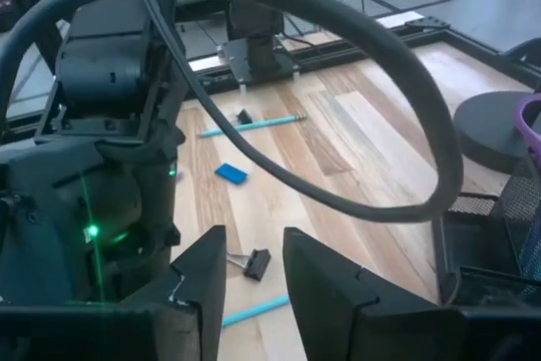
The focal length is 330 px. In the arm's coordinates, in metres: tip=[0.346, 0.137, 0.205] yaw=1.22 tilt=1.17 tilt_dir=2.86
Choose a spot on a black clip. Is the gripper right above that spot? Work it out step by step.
Black clip: pixel (253, 264)
Where the gripper would land: below the picture
Gap right in the picture ≈ -0.012 m
Gap up in the picture ≈ 0.126 m
Picture right, in the arm's axes = (cos(yaw), sin(yaw)) = (cos(1.22), sin(1.22)) = (0.344, 0.939)
Picture up, in the arm's axes = (-sin(yaw), cos(yaw)) = (-0.939, 0.344)
Move = gap right * picture right + gap up * picture up = -0.012 * (0.344, 0.939) + 0.126 * (-0.939, 0.344) = (-0.122, 0.032) m
New position = tip + move = (0.346, 0.137) + (-0.122, 0.032) = (0.224, 0.169) m
Distance to move = sqrt((-0.122)^2 + 0.032^2) = 0.126 m
Lined up (within 0.02 m)? 0.126 >= 0.02, so no
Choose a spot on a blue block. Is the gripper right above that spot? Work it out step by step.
Blue block: pixel (226, 170)
Where the gripper would land: below the picture
Gap right in the picture ≈ -0.042 m
Gap up in the picture ≈ 0.283 m
Picture right, in the arm's axes = (cos(yaw), sin(yaw)) = (cos(1.22), sin(1.22)) = (0.344, 0.939)
Picture up, in the arm's axes = (-sin(yaw), cos(yaw)) = (-0.939, 0.344)
Move = gap right * picture right + gap up * picture up = -0.042 * (0.344, 0.939) + 0.283 * (-0.939, 0.344) = (-0.280, 0.058) m
New position = tip + move = (0.346, 0.137) + (-0.280, 0.058) = (0.066, 0.195) m
Distance to move = sqrt((-0.280)^2 + 0.058^2) = 0.286 m
Lined up (within 0.02 m)? 0.286 >= 0.02, so no
